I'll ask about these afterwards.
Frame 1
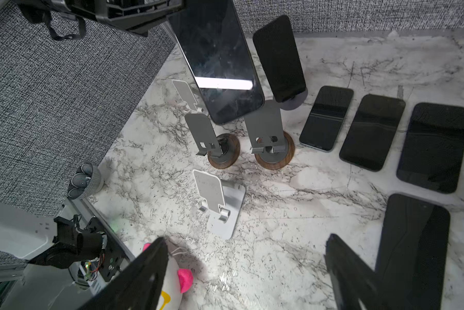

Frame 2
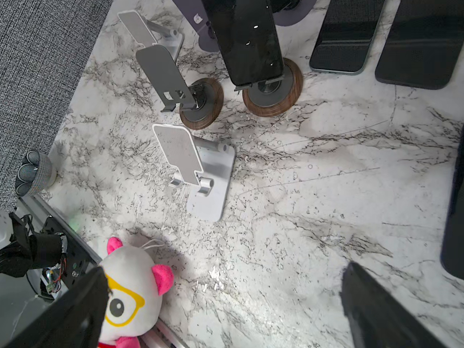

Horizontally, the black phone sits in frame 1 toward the right.
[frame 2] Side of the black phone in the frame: right.
